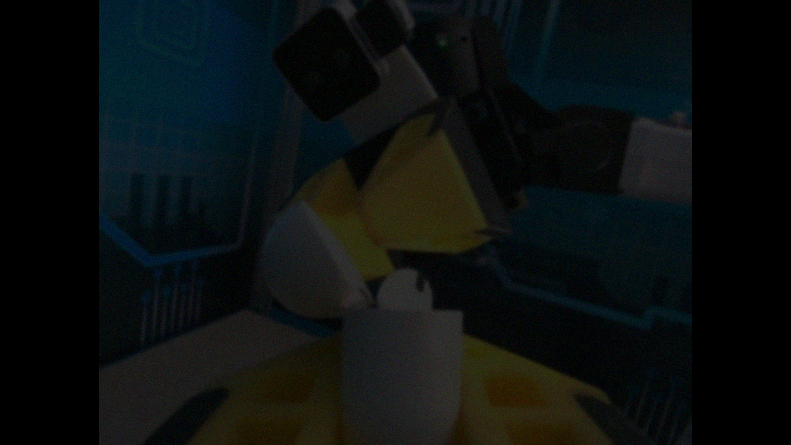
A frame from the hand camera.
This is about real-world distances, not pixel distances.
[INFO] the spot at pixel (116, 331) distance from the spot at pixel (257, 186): 37.0 centimetres
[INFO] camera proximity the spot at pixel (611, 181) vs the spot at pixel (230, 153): the spot at pixel (611, 181)
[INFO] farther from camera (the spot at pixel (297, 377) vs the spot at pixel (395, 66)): the spot at pixel (395, 66)
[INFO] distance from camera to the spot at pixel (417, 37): 22.2 centimetres
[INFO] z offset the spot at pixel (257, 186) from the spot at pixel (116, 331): 22.9 centimetres
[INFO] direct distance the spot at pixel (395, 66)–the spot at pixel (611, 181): 16.6 centimetres
